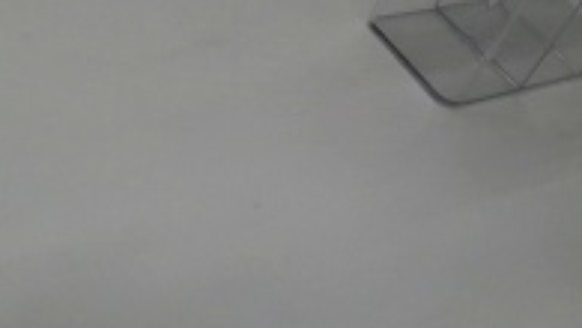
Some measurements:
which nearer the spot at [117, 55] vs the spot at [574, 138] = the spot at [117, 55]
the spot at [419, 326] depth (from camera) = 19.1 cm
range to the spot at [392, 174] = 23.0 cm
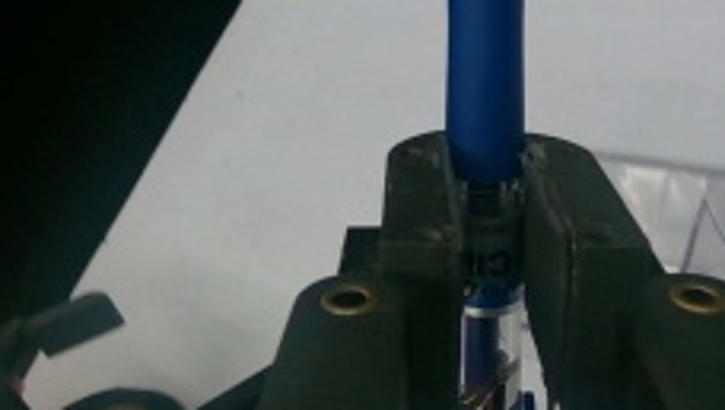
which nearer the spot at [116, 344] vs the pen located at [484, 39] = the pen located at [484, 39]
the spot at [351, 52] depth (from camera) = 47.0 cm
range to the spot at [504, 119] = 9.3 cm
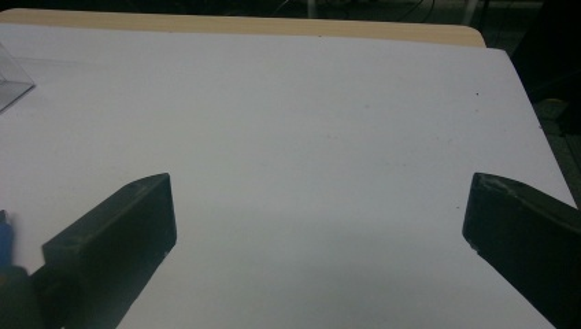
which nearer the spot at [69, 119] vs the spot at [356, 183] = the spot at [356, 183]
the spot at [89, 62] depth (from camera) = 35.9 cm
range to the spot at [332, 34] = 39.9 cm
